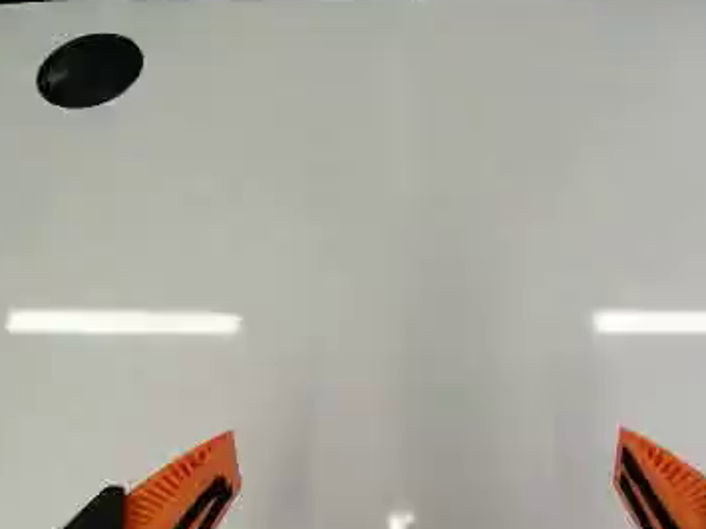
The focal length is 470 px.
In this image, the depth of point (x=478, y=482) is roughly 9.5 in.
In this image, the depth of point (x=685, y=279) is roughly 11.6 in.
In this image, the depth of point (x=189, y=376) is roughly 11.7 in.
